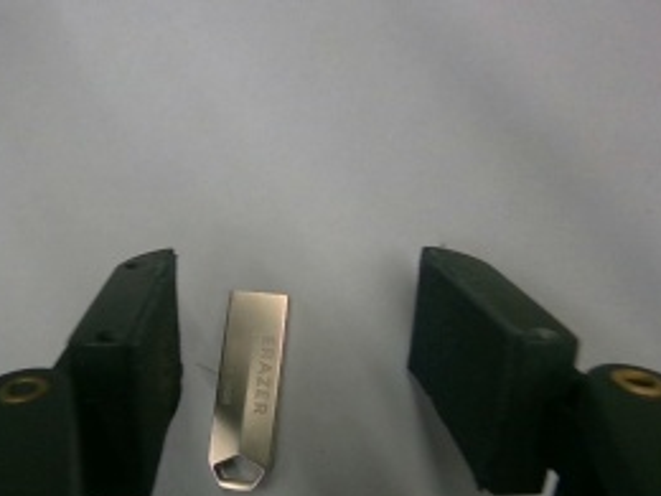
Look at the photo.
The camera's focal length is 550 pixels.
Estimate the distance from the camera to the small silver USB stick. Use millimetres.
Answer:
Depth: 110mm.
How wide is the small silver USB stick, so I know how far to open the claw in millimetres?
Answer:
12mm or so.
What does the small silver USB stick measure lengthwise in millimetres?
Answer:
My estimate is 39mm.
